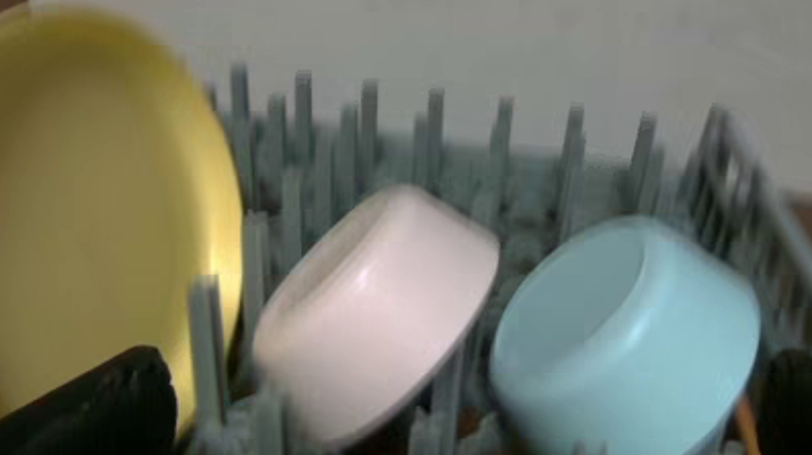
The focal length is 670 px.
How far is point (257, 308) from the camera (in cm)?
33.9
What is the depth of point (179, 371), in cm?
30.7
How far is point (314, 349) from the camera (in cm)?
25.1
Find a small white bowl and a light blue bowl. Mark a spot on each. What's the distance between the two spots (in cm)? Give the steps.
Small white bowl: at (378, 302), depth ≈ 25.0 cm
Light blue bowl: at (624, 353), depth ≈ 23.7 cm
Offset across the image ≈ 9.0 cm
Depth offset = 25.0 − 23.7 = 1.3 cm
Distance = √(offset across the image² + depth offset²) = √(9.0² + 1.3²) = 9.1 cm
